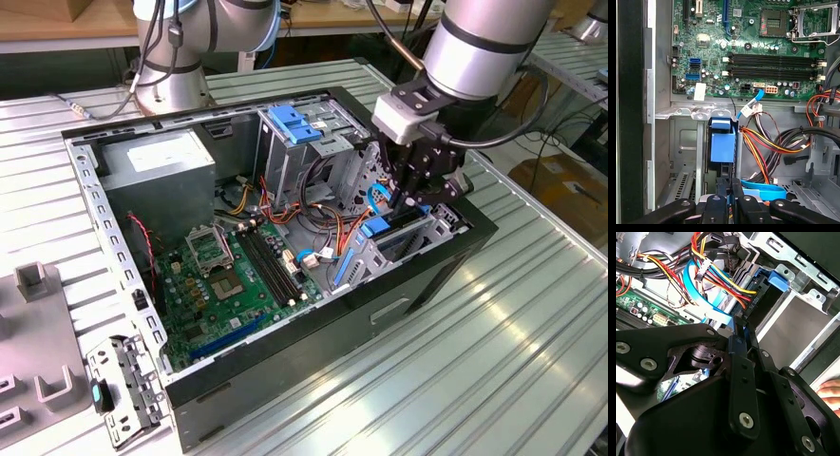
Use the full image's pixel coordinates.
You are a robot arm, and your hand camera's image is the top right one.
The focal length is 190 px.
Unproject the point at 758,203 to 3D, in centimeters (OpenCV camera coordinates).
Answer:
(1.7, 5.3, 10.6)

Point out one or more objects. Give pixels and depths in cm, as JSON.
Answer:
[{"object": "disk", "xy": [723, 145], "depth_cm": 16.8}]

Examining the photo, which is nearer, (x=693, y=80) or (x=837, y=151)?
(x=693, y=80)

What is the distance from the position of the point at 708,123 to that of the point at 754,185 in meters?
0.10

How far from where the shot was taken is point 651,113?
15.1 cm

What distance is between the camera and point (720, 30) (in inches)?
11.66

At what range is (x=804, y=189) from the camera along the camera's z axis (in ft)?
1.06

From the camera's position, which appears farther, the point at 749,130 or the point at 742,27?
the point at 742,27

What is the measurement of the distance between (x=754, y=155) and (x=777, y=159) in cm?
4.3

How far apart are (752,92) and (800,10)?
0.15 metres

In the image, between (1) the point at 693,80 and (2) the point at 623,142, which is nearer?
(2) the point at 623,142

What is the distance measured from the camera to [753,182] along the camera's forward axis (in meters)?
0.26

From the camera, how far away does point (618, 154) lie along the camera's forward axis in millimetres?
144

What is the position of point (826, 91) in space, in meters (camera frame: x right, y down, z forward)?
(0.151, -0.031, 0.290)

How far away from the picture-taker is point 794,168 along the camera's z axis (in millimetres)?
344

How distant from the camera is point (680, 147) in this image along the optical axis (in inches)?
12.75

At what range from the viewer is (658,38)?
0.23 meters

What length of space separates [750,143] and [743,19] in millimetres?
195
